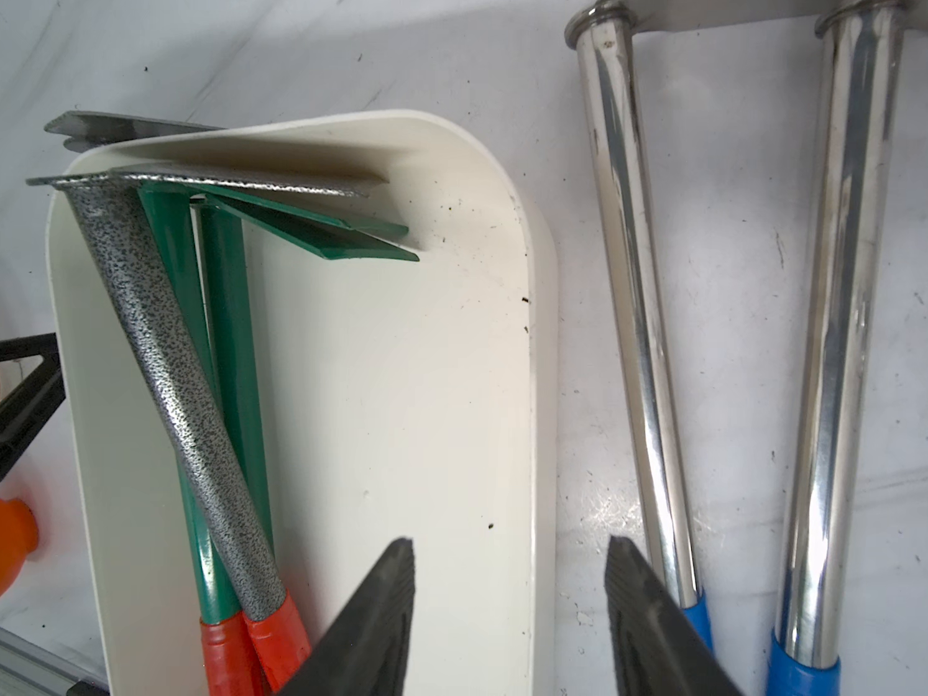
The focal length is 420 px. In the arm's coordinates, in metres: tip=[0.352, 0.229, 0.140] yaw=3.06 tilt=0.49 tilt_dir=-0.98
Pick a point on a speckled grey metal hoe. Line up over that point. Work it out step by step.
Speckled grey metal hoe: pixel (107, 207)
Going straight down, the gripper lands at: (592, 408)
Gap right in the picture ≈ -0.186 m
Gap up in the picture ≈ 0.087 m
Picture right, in the arm's axes = (cos(yaw), sin(yaw)) = (cos(3.06), sin(3.06)) = (-0.997, 0.082)
Picture up, in the arm's axes = (-sin(yaw), cos(yaw)) = (-0.082, -0.997)
Move = gap right · picture right + gap up · picture up = -0.186 · (-0.997, 0.082) + 0.087 · (-0.082, -0.997) = (0.178, -0.102) m
Target = tip + move = (0.352, 0.229) + (0.178, -0.102) = (0.530, 0.127) m
Length of the move = √(0.178² + (-0.102)²) = 0.205 m
Lined up already (within 0.02 m)? 0.205 ≥ 0.02, so no
